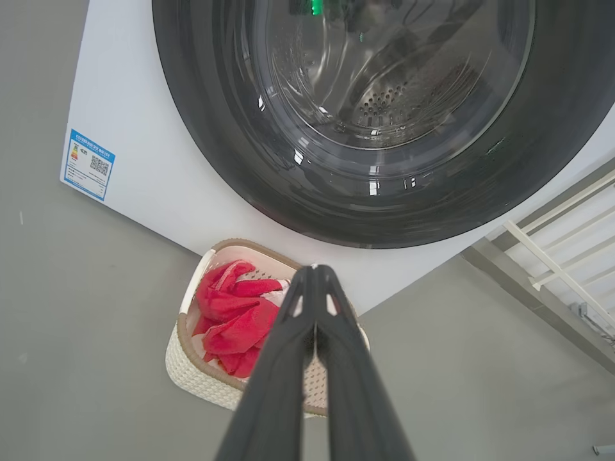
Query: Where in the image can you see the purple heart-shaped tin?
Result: This photo doesn't show any purple heart-shaped tin.
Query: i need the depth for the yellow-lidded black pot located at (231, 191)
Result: I don't see a yellow-lidded black pot.
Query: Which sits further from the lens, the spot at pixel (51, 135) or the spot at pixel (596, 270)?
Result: Of the spot at pixel (596, 270) and the spot at pixel (51, 135), the one with the larger depth is the spot at pixel (596, 270).
